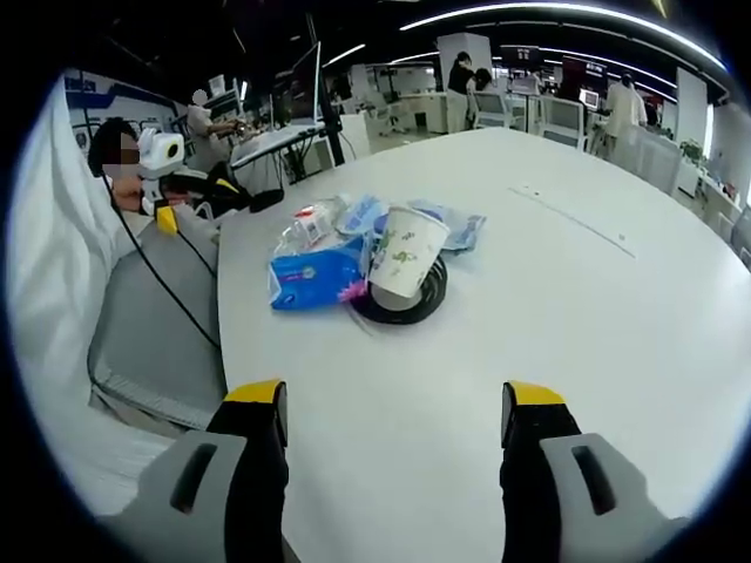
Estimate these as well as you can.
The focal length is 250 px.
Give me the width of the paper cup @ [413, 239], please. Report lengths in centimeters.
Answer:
about 5.4 cm
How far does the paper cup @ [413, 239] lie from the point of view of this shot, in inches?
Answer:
about 9.1 in
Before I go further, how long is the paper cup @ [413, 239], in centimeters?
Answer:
about 8.0 cm
